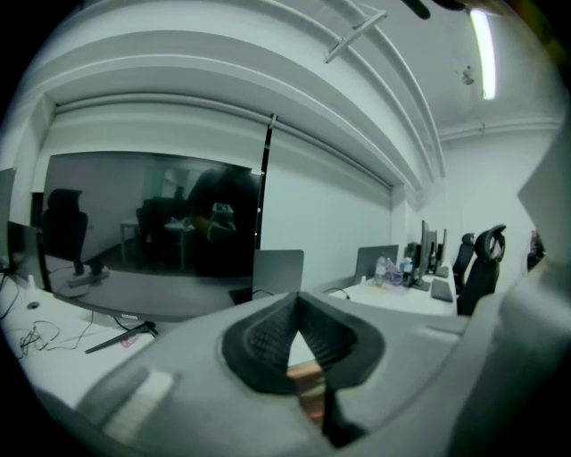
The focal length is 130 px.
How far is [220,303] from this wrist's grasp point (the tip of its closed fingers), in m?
0.239

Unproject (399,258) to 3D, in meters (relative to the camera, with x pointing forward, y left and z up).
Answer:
(1.189, -1.181, -0.346)

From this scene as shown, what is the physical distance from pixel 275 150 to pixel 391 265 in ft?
3.469

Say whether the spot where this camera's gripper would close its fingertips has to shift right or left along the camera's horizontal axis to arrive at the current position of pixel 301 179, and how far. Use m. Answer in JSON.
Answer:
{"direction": "right", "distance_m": 0.056}

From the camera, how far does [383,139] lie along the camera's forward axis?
783mm

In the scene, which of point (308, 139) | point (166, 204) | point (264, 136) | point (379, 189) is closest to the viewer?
point (166, 204)

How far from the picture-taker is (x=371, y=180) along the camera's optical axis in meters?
1.043

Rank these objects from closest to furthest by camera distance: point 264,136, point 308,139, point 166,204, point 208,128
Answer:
point 166,204, point 208,128, point 264,136, point 308,139

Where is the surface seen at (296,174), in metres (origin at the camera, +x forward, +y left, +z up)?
(0.686, -0.039, 0.276)

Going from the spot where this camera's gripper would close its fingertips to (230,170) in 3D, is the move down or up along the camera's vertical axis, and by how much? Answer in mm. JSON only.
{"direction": "up", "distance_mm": 159}

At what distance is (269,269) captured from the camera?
1.367 feet

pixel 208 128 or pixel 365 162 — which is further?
pixel 365 162

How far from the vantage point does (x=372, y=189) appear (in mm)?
1054

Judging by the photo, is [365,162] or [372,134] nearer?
[372,134]

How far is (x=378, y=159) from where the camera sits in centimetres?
81.7

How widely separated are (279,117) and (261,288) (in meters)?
0.762

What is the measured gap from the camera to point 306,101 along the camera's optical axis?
48.3cm

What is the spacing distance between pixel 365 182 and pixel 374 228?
16.50 inches

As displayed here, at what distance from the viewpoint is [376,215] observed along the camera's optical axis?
1102 mm

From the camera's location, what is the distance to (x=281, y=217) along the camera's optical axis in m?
0.658

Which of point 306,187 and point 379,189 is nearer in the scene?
point 306,187

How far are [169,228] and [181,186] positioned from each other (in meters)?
0.075

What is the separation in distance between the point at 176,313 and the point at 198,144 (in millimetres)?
596

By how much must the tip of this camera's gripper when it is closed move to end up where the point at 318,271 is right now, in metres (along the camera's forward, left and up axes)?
(0.683, -0.175, -0.228)

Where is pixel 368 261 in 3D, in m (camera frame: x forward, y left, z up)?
(0.719, -0.474, -0.213)

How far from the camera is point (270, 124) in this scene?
0.573 meters

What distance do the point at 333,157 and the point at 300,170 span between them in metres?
0.299
